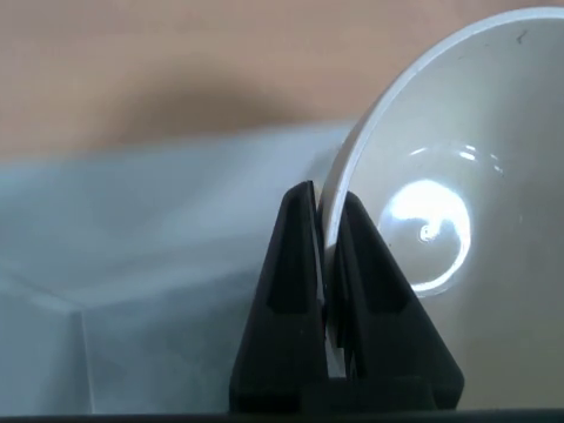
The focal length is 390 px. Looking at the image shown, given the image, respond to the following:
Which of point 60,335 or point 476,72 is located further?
point 60,335

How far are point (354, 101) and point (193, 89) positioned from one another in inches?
3.64

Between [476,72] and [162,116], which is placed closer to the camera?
[476,72]

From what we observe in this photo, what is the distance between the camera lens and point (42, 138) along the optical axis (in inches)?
6.77

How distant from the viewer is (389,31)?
0.258m

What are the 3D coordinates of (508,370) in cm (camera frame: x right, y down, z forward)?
(8.8, 6.2, 14.5)

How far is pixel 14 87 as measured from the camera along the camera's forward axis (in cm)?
17.8

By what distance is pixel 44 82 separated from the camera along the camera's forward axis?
0.598 ft

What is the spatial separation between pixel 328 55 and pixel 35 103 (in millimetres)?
159

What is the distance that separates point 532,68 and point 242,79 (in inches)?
5.49

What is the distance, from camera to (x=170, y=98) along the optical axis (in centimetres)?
19.6

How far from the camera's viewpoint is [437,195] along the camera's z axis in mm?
161

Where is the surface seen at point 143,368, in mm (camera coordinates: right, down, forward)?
(-300, 343, 842)

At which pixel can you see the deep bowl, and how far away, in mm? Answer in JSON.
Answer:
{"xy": [517, 176], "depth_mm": 156}

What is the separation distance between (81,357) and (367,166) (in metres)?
0.847

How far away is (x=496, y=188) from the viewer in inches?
6.29

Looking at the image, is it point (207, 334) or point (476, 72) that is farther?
point (207, 334)

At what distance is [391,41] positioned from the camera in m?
0.255
